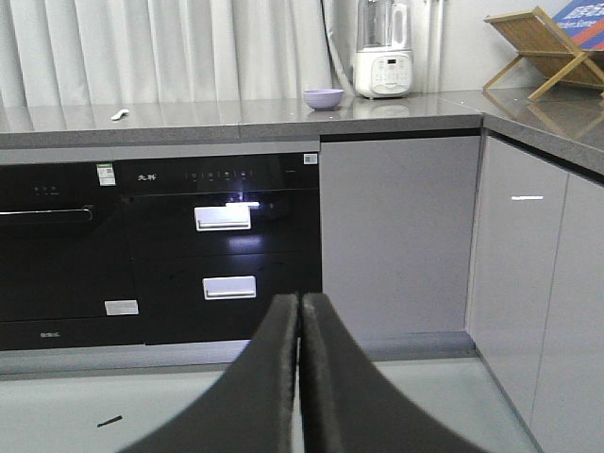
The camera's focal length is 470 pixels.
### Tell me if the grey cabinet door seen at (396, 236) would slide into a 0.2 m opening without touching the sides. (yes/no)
no

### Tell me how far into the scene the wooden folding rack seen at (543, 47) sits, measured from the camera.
roughly 1.60 m

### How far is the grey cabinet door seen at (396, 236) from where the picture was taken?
roughly 1.46 m

